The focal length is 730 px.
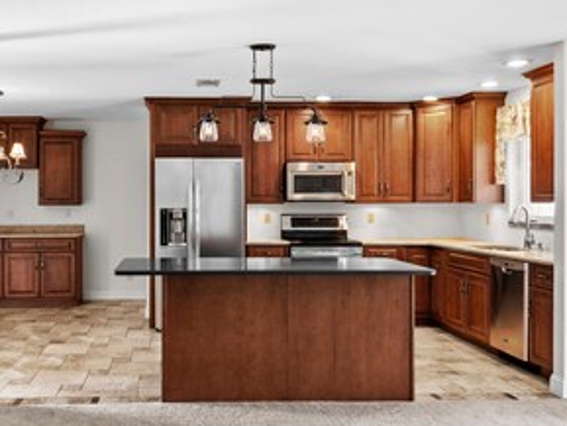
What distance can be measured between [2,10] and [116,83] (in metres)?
2.51

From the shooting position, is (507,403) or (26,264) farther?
(26,264)

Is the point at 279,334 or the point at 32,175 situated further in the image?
the point at 32,175

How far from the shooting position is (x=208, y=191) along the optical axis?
23.1 ft

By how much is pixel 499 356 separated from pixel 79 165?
17.3ft

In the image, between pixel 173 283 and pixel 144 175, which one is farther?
pixel 144 175

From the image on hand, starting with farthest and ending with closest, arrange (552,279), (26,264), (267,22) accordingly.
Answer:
1. (26,264)
2. (552,279)
3. (267,22)

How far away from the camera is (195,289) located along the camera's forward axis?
15.4ft

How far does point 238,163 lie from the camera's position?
7103mm

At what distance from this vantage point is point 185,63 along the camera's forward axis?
18.1 ft

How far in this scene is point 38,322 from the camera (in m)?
7.48

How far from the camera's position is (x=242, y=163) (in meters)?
7.16

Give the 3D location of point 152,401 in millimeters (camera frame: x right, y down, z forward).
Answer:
(-867, 1234, 4714)

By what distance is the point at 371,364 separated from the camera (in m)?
4.91

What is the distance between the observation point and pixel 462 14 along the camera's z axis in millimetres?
4316

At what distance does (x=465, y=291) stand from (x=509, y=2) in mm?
3324

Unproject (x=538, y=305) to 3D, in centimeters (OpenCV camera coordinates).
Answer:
(183, 67, 562)

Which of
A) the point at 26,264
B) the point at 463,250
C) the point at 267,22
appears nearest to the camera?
the point at 267,22

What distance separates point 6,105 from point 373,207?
4201 millimetres

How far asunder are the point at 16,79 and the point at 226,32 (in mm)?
2456

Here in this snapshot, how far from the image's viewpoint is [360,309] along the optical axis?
4886 millimetres

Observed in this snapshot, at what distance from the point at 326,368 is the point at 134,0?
2616mm

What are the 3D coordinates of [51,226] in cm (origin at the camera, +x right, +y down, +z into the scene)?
(-295, 18, 899)
